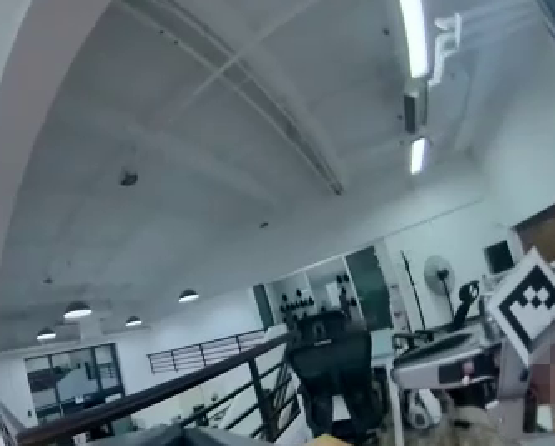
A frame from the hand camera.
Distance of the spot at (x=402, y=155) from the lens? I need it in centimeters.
560.6 centimeters.
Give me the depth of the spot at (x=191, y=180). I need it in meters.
3.838 meters.
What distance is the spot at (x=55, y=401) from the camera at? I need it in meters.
3.210 meters.
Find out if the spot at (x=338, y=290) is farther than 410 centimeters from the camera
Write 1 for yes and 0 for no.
1
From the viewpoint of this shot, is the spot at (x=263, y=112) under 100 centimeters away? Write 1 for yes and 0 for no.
0
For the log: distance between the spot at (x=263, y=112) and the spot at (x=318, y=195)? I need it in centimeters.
354.2 centimeters.
